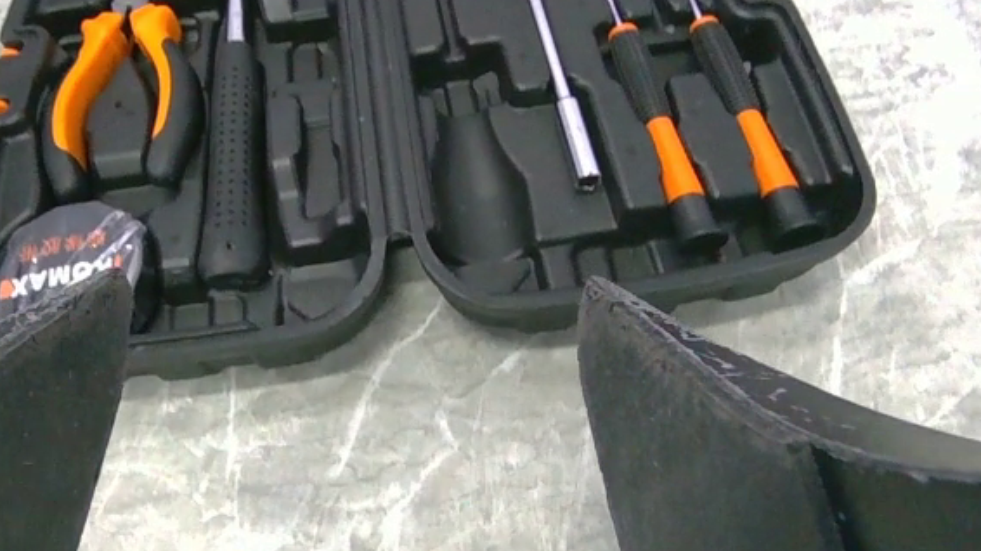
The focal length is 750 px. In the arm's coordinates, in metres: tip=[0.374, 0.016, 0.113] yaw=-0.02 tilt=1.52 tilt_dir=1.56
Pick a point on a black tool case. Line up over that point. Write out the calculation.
Black tool case: pixel (415, 148)
Going straight down, the gripper lands at: (403, 449)
Gap right in the picture ≈ 0.008 m
Gap up in the picture ≈ 0.091 m
Picture right, in the arm's axes = (cos(yaw), sin(yaw)) = (cos(-0.02), sin(-0.02)) = (1.000, -0.020)
Picture up, in the arm's axes = (-sin(yaw), cos(yaw)) = (0.020, 1.000)
Move = gap right * picture right + gap up * picture up = 0.008 * (1.000, -0.020) + 0.091 * (0.020, 1.000) = (0.010, 0.091) m
Target = tip + move = (0.374, 0.016) + (0.010, 0.091) = (0.384, 0.107) m
Distance to move = sqrt(0.010^2 + 0.091^2) = 0.092 m
Already lined up (within 0.02 m)? 0.092 >= 0.02, so no
